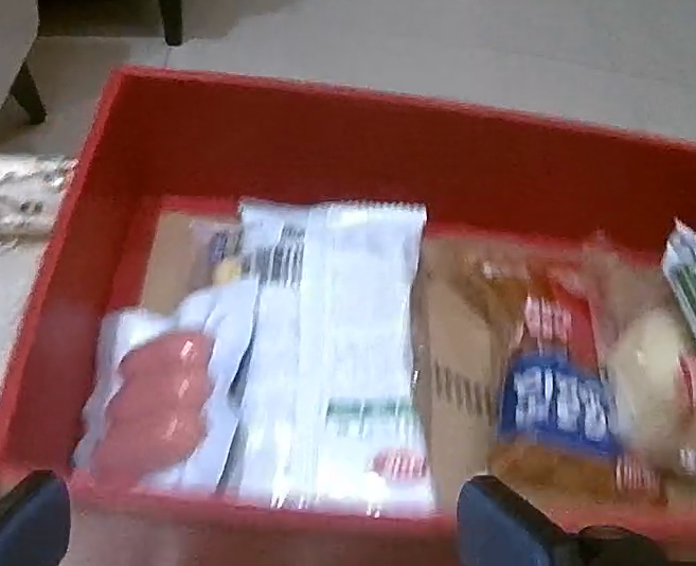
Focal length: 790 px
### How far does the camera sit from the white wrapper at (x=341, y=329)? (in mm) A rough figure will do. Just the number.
257

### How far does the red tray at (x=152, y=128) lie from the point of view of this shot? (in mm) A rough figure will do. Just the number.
321

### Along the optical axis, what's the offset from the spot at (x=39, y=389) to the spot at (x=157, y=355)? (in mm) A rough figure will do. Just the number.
38

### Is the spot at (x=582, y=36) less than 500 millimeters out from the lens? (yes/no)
No

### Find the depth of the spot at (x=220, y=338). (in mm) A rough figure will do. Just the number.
257

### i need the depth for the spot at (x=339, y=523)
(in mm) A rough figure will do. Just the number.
189

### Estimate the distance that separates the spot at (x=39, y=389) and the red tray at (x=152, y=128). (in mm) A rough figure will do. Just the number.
143

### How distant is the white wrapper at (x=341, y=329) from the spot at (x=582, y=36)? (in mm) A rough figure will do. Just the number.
971

